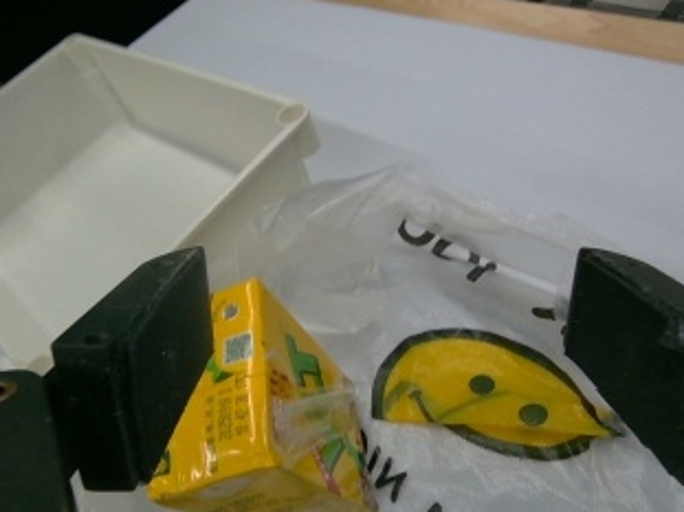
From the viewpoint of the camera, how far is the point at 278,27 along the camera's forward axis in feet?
1.623

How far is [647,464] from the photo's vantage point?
0.604ft

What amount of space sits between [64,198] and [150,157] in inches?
3.33

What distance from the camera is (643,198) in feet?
0.829

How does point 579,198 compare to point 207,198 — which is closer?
point 579,198

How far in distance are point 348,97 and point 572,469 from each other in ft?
0.996

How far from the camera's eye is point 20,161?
0.420 m

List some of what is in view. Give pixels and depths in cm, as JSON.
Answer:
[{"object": "bin", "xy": [271, 117], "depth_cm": 28.7}, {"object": "carton", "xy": [249, 425], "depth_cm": 13.4}]

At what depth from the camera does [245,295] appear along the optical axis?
0.163m

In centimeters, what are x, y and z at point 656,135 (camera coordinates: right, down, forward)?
(18.6, -7.1, 27.3)

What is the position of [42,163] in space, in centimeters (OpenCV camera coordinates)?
(-26.4, -8.2, 43.2)

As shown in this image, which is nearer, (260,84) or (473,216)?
(473,216)

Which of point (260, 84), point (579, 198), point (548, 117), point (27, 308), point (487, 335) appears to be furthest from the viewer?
point (260, 84)

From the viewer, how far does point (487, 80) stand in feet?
1.135

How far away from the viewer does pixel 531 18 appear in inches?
15.72

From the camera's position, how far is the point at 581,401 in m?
0.203

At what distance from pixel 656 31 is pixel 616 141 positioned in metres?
0.135

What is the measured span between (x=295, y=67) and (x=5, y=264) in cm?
29.6
